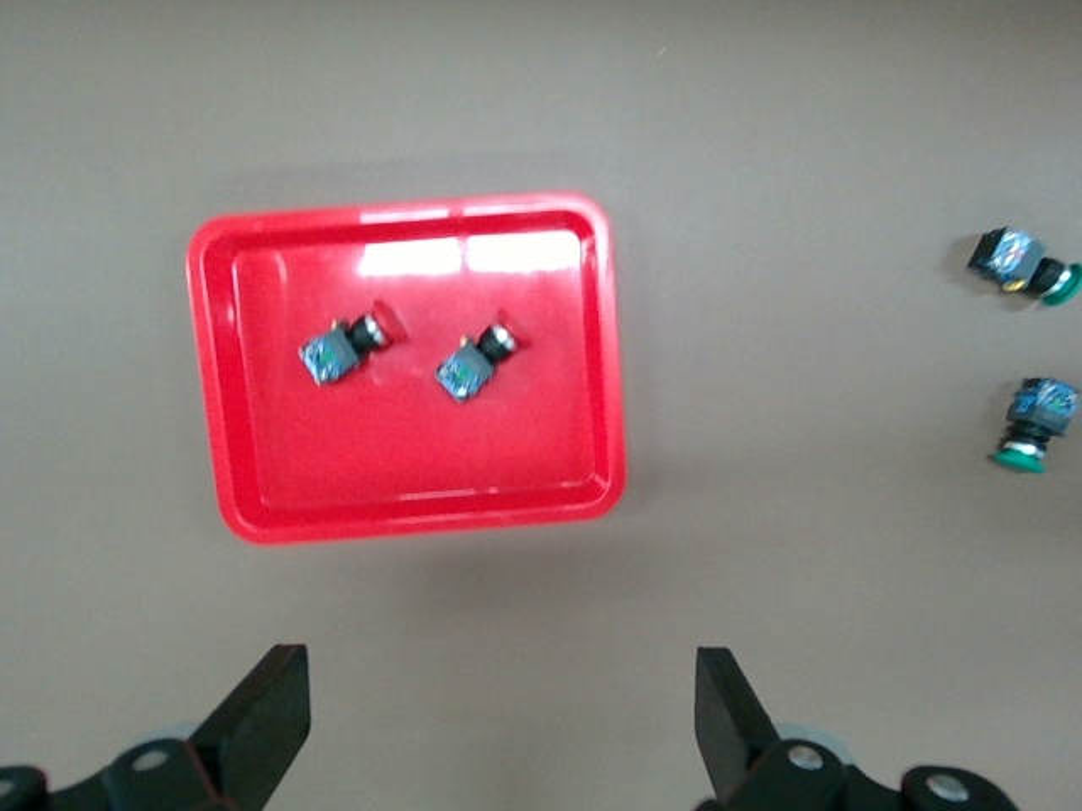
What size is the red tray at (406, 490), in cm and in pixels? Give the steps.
Real size ≈ 33.2 cm
Opposite edges: (201, 384), (617, 350)
Apparent size = √((617 - 201)² + (384 - 350)²) = 417 px
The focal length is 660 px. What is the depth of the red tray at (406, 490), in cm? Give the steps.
Distance from the camera = focal length × real size / apparent size = 660 × 33.2 / 417 = 52.5 cm
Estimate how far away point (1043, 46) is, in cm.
53.4
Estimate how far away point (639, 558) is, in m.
0.575
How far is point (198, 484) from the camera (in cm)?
55.3
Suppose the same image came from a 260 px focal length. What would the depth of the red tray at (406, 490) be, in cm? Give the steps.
Distance from the camera = focal length × real size / apparent size = 260 × 33.2 / 417 = 20.7 cm
